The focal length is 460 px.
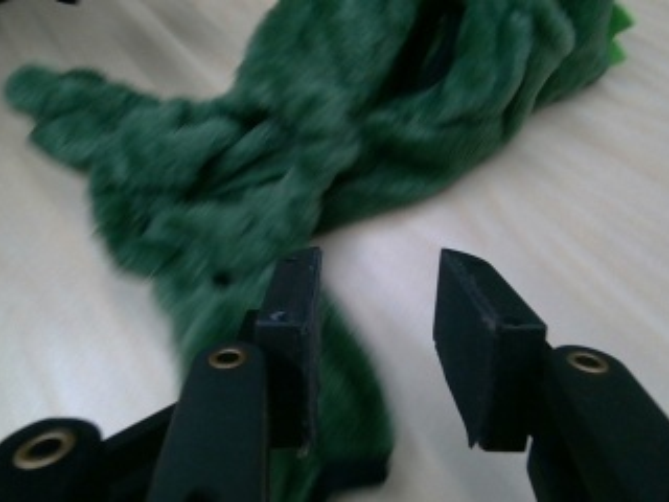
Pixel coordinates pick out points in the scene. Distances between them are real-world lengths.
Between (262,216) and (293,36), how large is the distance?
80 mm

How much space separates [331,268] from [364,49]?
0.09m

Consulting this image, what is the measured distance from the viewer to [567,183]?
0.20 meters

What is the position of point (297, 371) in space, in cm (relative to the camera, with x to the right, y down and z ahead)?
(-0.6, 1.9, 7.3)

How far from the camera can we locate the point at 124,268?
16.6 cm

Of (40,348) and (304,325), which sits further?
(40,348)

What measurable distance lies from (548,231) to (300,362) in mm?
154

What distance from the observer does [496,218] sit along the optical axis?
7.70 inches

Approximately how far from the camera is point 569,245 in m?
0.19

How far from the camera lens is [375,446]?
0.424 ft

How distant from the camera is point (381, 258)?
18.9 cm

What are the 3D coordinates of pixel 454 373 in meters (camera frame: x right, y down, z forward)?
(0.023, 0.024, 0.088)

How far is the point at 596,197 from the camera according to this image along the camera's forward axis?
7.78 inches

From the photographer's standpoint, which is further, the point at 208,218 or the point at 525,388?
the point at 208,218

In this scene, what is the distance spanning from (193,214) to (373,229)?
0.244 feet

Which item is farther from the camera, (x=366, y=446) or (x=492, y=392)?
(x=366, y=446)

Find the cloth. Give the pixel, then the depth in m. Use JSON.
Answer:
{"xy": [331, 137], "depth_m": 0.179}

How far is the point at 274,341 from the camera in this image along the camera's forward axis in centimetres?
7.3
